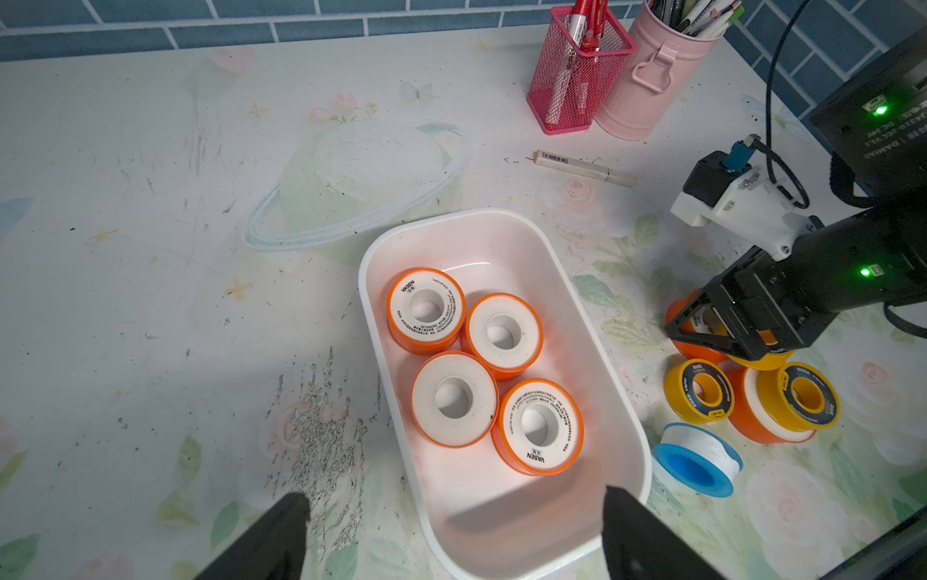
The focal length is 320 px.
How far left/right must the TCP travel to sit in line with the blue spool at pixel (x=695, y=461)?
18.6 cm right.

Tell me how much farther the gripper must advance to line up with the red basket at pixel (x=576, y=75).
38.4 cm.

Robot self-check: advance 7 cm in gripper direction; still short of the yellow-and-orange spool at pixel (x=797, y=398)?
Yep.

how far r the fingers from the pen
40.5 cm.

How far must I translate sideways so my jaws align with the white box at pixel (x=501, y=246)?
4.8 cm right.

I want to know how far the blue spool at pixel (x=695, y=461) is from the camera.
24.9 cm.

Depth reading at the white box?
31.9 cm.

How far does the hand need to go straight ahead to be even with the yellow spool at pixel (x=700, y=391)?
18.2 cm.

